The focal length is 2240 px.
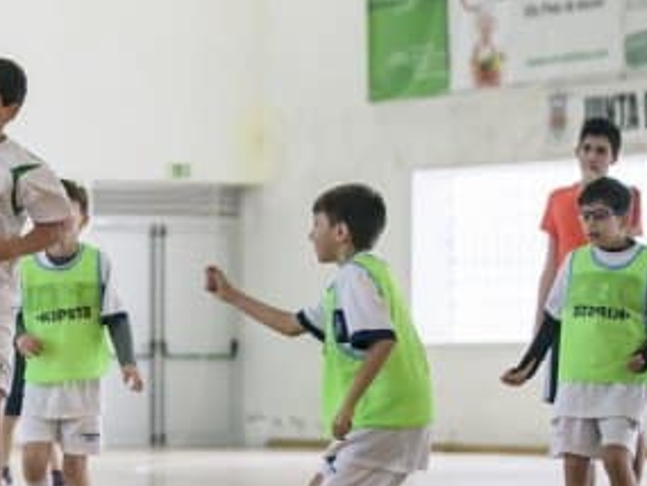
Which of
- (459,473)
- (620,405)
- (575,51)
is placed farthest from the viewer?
(575,51)

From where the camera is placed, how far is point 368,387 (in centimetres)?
774

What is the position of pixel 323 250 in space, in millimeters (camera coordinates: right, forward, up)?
(0, 7915, -28)

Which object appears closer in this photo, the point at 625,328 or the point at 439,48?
the point at 625,328

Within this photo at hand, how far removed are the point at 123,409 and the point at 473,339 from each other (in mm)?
5600

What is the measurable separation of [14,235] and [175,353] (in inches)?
900

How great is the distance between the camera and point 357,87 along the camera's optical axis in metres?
30.1

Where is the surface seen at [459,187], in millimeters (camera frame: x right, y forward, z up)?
(1750, 28995, 715)

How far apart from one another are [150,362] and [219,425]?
4.60ft

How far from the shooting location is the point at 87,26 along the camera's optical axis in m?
30.6

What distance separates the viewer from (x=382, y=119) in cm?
2963

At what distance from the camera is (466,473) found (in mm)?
21944

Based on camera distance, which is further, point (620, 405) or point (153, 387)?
point (153, 387)

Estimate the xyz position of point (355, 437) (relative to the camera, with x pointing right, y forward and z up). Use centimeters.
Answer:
(11, 774, -67)

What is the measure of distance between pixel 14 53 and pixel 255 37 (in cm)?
363

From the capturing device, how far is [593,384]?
983 cm

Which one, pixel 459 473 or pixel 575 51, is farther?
pixel 575 51

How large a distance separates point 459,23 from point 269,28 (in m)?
3.75

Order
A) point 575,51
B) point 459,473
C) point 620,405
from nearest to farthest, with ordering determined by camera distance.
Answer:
point 620,405, point 459,473, point 575,51

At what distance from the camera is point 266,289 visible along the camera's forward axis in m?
31.7

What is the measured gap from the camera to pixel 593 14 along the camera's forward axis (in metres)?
27.4

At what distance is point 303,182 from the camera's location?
3081cm

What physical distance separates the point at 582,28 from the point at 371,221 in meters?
19.9
